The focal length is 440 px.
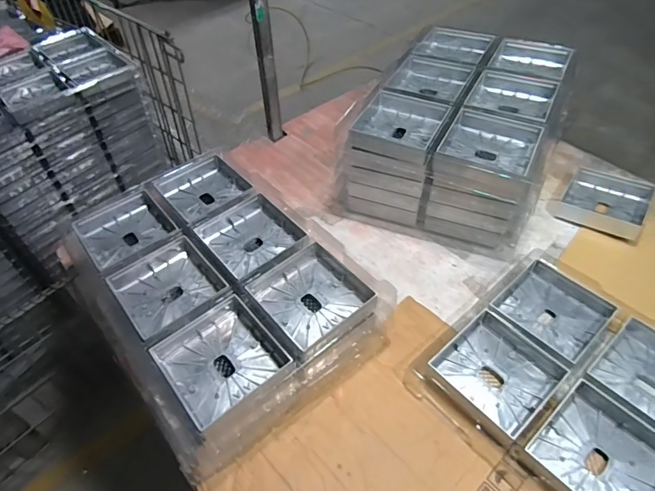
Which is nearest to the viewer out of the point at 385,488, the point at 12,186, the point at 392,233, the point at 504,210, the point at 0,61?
the point at 385,488

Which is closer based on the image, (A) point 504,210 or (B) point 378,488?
(B) point 378,488

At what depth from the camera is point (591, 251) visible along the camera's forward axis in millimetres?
821

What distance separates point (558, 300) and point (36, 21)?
177.7cm

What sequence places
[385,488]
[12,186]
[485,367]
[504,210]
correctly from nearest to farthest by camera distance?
1. [385,488]
2. [485,367]
3. [504,210]
4. [12,186]

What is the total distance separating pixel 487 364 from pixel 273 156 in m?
0.639

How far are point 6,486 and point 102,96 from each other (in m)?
1.117

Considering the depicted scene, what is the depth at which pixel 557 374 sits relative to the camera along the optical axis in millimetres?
631

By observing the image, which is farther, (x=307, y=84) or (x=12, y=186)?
(x=307, y=84)

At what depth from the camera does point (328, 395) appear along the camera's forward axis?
0.629 m

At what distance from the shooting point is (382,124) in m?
0.811

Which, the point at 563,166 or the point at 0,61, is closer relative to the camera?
the point at 563,166

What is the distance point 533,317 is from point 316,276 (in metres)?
0.349

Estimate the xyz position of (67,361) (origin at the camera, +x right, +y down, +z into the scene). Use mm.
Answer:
(-736, 328, 1193)

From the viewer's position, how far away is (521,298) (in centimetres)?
73.3

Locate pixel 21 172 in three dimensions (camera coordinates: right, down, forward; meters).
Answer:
(-0.735, -0.174, 1.005)

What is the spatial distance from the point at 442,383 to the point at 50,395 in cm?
106.9

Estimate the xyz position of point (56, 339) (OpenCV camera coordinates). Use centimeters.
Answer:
(-75.0, 25.9, 116.5)

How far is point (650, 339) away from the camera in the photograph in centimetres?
68.4

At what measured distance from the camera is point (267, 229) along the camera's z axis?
73.6cm

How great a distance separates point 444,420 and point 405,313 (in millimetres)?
179

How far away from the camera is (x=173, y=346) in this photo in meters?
0.579

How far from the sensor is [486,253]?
2.689 ft
